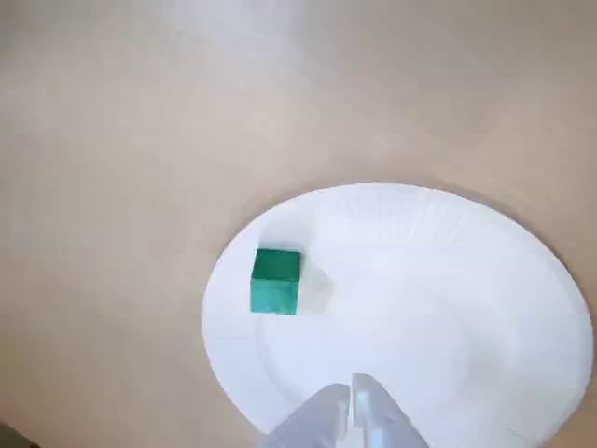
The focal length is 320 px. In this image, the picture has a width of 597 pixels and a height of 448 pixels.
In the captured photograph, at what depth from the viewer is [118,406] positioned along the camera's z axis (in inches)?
10.47

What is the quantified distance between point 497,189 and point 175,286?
166 mm

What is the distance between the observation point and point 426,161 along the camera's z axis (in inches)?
5.16

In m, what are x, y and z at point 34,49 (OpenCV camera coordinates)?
(-0.103, -0.085, 0.139)

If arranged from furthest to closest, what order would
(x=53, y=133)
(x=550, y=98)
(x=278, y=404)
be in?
1. (x=278, y=404)
2. (x=53, y=133)
3. (x=550, y=98)

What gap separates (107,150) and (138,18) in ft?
0.194

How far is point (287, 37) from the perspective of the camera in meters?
0.121

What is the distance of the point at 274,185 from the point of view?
0.149 metres

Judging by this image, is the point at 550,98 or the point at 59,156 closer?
the point at 550,98

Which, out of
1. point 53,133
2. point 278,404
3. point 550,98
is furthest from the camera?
point 278,404

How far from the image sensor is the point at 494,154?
125mm

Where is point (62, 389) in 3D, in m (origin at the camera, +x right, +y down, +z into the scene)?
(-0.174, 0.120, 0.270)

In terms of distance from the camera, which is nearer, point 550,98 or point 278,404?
point 550,98

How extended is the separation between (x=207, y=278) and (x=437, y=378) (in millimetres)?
138

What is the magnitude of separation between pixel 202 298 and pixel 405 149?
0.133 metres

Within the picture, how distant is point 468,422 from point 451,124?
158 mm

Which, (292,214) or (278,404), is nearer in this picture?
(292,214)

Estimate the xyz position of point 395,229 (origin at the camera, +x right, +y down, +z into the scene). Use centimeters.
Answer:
(5.3, -0.7, 14.1)

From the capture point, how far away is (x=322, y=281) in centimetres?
16.5

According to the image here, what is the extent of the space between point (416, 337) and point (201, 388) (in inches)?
5.98

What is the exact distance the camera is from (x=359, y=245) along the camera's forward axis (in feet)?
0.493

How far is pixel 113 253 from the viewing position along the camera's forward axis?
18.8 cm

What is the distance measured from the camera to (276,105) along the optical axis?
133 mm
